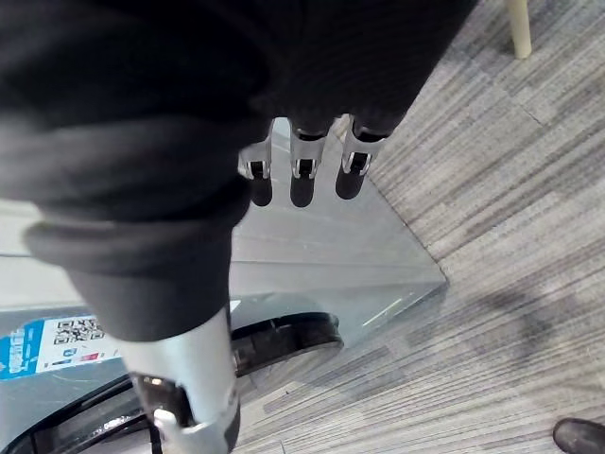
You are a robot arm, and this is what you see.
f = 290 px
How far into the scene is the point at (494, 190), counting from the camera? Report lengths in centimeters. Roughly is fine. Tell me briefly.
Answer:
The point at (494, 190) lies at roughly 54 centimeters from the camera.
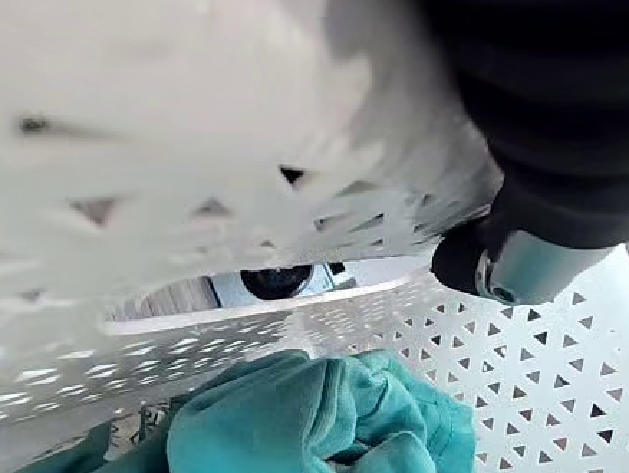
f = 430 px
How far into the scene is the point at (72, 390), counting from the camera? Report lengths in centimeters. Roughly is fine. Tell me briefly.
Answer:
The point at (72, 390) lies at roughly 11 centimeters from the camera.
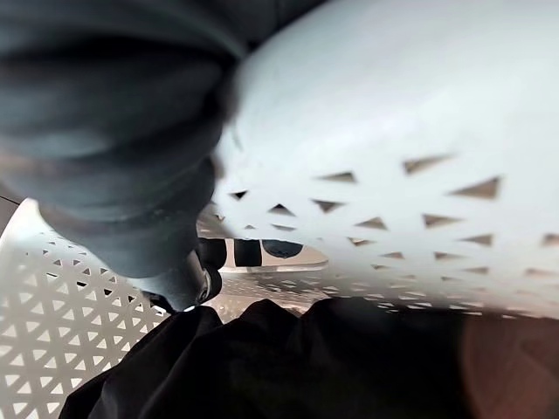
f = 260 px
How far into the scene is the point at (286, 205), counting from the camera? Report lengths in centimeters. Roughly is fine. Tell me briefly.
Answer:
The point at (286, 205) lies at roughly 7 centimeters from the camera.
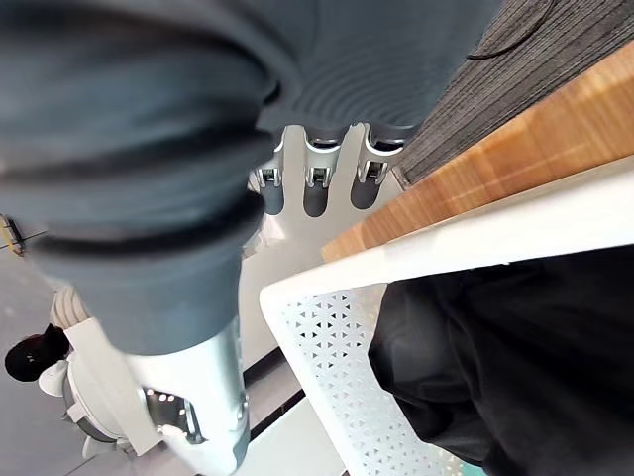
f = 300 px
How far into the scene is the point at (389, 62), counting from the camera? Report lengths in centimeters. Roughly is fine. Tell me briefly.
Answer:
The point at (389, 62) lies at roughly 6 centimeters from the camera.
